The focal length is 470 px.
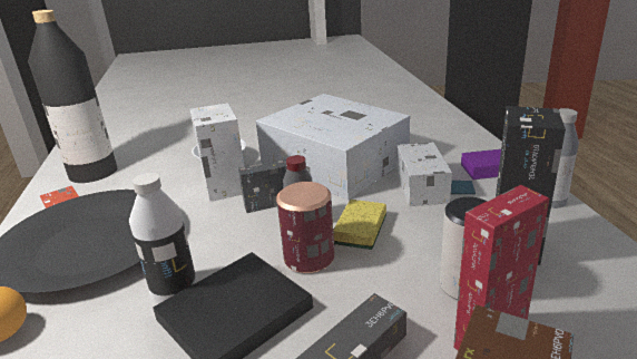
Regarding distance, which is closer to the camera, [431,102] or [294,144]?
[294,144]

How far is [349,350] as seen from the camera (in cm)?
50.3

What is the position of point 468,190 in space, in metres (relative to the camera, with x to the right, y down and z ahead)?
(0.268, 0.019, 0.830)

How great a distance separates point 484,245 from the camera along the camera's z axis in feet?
1.451

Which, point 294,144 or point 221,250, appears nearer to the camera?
point 221,250

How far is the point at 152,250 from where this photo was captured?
60.3cm

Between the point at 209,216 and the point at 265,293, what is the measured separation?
25.3cm

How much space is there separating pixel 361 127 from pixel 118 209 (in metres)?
0.442

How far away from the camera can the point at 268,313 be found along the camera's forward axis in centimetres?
58.2

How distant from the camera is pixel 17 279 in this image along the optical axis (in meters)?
0.692

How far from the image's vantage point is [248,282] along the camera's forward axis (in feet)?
2.079

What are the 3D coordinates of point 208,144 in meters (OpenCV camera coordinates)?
(-0.182, -0.060, 0.816)

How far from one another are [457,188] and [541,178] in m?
0.255

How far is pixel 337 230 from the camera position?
719 mm

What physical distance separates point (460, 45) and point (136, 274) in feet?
6.326

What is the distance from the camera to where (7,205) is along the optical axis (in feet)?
8.364
